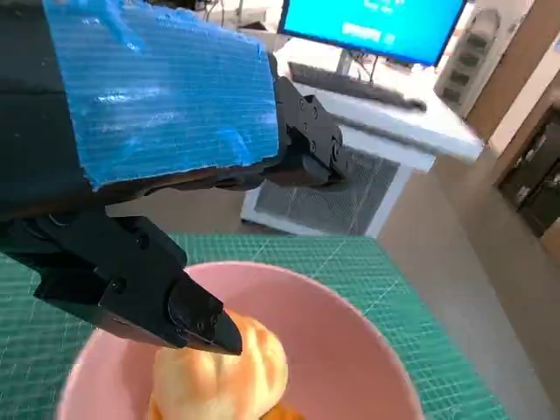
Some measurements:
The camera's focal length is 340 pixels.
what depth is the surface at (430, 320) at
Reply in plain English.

The camera sees the surface at (430, 320) at a depth of 41.2 centimetres.

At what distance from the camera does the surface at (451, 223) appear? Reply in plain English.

The estimated depth of the surface at (451, 223) from the camera is 215.3 centimetres.

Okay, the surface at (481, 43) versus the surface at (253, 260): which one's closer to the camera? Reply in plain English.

Weighing the surface at (481, 43) against the surface at (253, 260) for camera distance, the nearer is the surface at (253, 260).

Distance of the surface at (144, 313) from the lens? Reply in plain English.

The camera's distance to the surface at (144, 313) comes out to 8.0 centimetres.

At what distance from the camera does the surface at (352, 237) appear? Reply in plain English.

The camera sees the surface at (352, 237) at a depth of 52.5 centimetres.

